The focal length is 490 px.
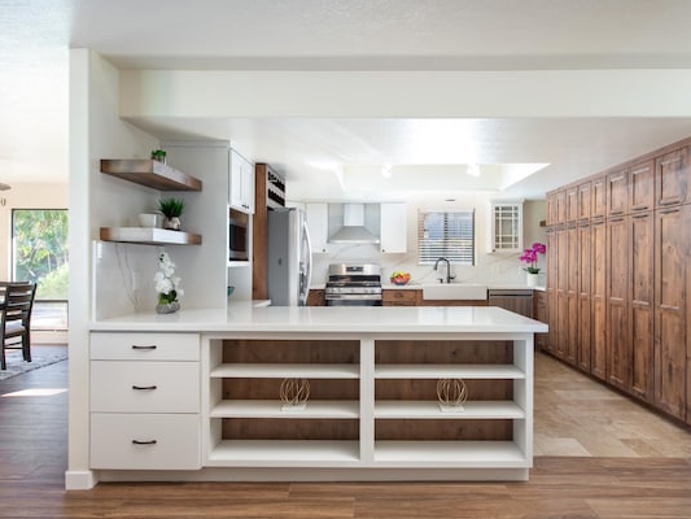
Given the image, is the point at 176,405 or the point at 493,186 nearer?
the point at 176,405

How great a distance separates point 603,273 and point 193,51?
12.8ft

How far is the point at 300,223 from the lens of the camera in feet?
15.2

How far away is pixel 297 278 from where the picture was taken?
14.7 ft

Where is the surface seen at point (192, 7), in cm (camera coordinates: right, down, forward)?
(-68, -112, 219)

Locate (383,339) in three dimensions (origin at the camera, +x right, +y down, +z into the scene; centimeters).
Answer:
(21, 43, 263)

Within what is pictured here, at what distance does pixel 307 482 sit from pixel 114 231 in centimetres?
172

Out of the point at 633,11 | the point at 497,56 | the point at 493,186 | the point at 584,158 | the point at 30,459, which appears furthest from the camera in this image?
the point at 493,186

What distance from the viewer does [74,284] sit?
2.67 m

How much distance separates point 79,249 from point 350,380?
1.65 meters

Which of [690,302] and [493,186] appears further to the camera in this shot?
[493,186]

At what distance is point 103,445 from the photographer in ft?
8.72

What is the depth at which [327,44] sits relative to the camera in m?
2.52

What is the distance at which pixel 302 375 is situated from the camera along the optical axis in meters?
2.63

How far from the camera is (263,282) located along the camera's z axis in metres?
4.45

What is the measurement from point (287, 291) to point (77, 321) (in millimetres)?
2020

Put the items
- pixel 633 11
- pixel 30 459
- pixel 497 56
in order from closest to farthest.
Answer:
pixel 633 11
pixel 497 56
pixel 30 459

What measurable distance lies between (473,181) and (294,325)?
4264 mm

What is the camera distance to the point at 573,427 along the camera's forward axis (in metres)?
3.41

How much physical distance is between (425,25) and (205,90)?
1.37 meters

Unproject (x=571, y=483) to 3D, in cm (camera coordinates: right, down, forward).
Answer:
(122, 121, 258)

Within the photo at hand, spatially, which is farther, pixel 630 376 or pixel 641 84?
pixel 630 376

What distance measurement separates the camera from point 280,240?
4534 mm
